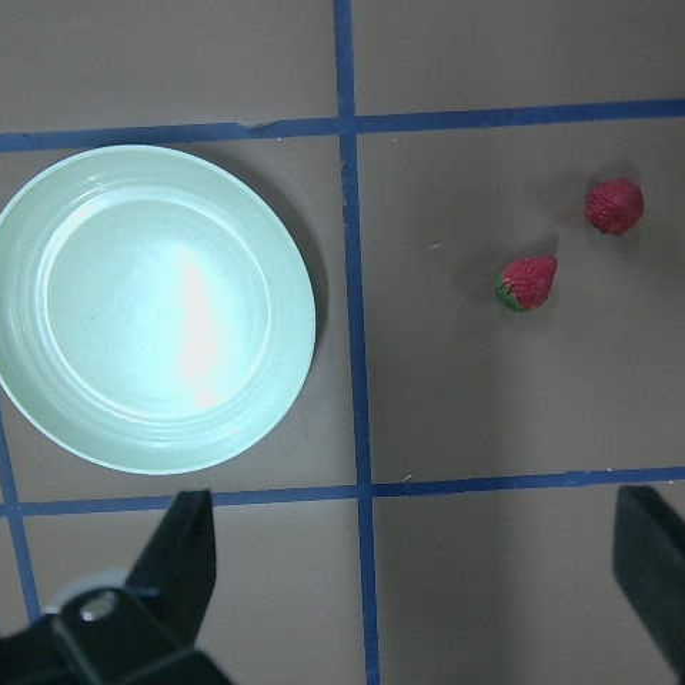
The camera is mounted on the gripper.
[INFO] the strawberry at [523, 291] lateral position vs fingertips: right by 7.6 cm
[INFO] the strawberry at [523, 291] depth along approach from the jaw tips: 24.7 cm
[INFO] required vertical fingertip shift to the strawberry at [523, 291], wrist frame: up by 1.8 cm
